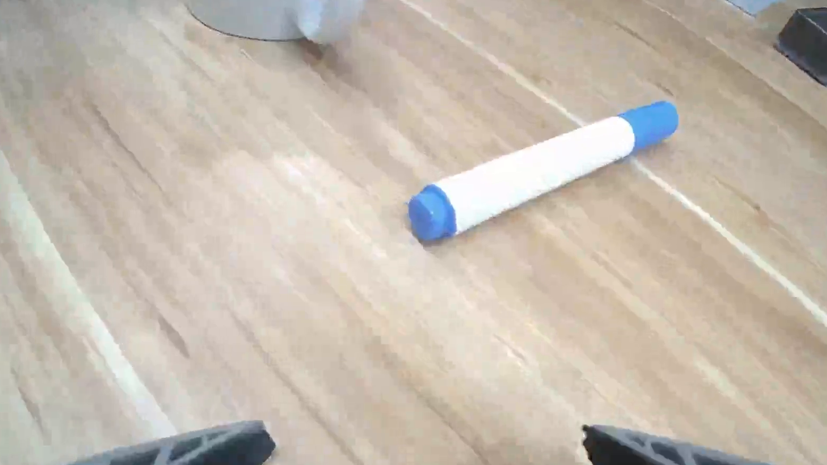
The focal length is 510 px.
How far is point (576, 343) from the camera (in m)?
0.155
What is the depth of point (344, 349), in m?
0.140
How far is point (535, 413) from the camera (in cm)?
14.0
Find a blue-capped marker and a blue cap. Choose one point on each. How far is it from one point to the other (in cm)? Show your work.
Blue-capped marker: at (485, 191), depth ≈ 16.4 cm
Blue cap: at (429, 209), depth ≈ 15.6 cm
Difference across the image ≈ 2.0 cm
Depth difference = 16.4 − 15.6 = 0.8 cm
Total distance = √(difference across the image² + depth difference²) = √(2.0² + 0.8²) = 2.2 cm
